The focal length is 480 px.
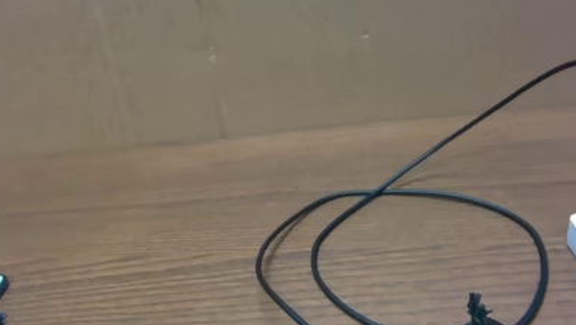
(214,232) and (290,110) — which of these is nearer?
(214,232)

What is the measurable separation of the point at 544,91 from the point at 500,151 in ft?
0.422

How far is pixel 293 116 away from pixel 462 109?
8.26 inches

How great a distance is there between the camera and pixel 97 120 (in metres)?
0.666

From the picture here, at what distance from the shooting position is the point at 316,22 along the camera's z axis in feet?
1.904

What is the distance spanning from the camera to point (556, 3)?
55.1 centimetres

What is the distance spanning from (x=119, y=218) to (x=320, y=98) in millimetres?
293

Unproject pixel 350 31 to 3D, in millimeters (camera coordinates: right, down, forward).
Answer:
(73, -157, 582)

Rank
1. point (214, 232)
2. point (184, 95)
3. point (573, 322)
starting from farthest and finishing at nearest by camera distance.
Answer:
point (184, 95)
point (214, 232)
point (573, 322)

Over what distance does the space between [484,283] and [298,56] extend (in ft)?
1.155

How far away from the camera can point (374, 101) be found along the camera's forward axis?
618mm

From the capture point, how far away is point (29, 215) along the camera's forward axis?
1.751ft

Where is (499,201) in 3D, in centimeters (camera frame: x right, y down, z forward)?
(18.6, 3.5, 44.3)

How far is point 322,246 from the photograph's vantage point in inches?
16.37

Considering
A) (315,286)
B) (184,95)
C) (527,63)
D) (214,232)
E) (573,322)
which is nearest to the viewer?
(573,322)

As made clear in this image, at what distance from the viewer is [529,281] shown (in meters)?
0.353

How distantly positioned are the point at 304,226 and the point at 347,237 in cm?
4.3

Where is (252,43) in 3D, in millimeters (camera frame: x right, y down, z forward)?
(-46, -150, 598)

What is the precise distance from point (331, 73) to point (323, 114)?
0.182 feet

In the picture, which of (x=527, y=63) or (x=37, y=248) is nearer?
(x=37, y=248)

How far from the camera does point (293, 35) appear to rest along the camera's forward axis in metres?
0.590

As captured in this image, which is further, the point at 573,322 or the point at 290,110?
the point at 290,110

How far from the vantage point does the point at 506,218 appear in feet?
1.377
